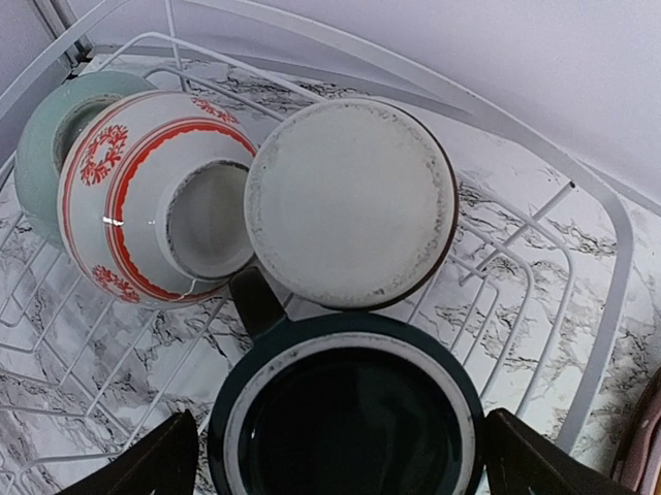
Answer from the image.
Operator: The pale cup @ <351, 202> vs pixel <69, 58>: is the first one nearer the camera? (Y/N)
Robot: Y.
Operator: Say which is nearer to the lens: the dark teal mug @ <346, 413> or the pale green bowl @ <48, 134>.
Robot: Comparing how far the dark teal mug @ <346, 413> and the pale green bowl @ <48, 134> are from the camera, the nearer is the dark teal mug.
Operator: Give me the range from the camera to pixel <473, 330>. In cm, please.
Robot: Looking through the camera, pixel <473, 330> is about 20.8cm away.
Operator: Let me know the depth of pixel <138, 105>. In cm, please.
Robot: Pixel <138, 105> is at a depth of 12.2cm.
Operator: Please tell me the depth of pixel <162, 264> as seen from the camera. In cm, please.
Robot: The z-distance from the camera to pixel <162, 264> is 12.5cm.
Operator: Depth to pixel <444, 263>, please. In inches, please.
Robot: Pixel <444, 263> sits 8.7in from the camera.
